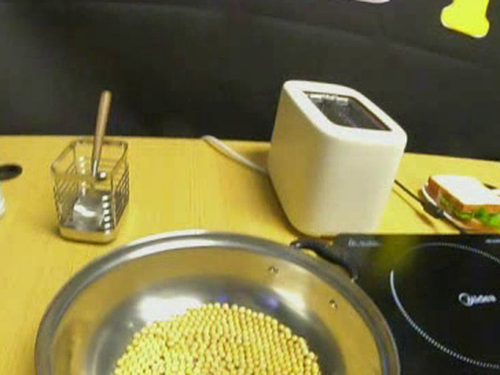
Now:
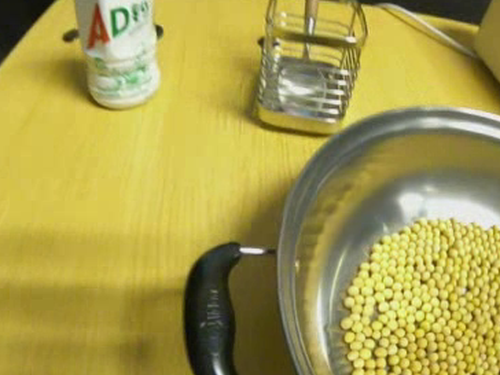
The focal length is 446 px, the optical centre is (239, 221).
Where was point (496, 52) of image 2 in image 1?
[276, 164]
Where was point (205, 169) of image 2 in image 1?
[15, 264]
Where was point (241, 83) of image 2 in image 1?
[54, 207]
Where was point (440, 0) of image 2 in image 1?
[256, 122]
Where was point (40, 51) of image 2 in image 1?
out of view
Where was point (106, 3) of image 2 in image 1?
out of view
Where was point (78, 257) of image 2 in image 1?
out of view
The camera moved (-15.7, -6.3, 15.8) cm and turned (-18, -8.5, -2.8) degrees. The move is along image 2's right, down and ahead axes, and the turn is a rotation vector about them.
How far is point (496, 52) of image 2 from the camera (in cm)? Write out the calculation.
In image 1: (276, 164)
Lens distortion: too large to triangulate
Estimated depth ≈ 45.1 cm
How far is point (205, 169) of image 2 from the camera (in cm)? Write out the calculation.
In image 1: (15, 264)
Lens distortion: too large to triangulate
Estimated depth ≈ 32.8 cm
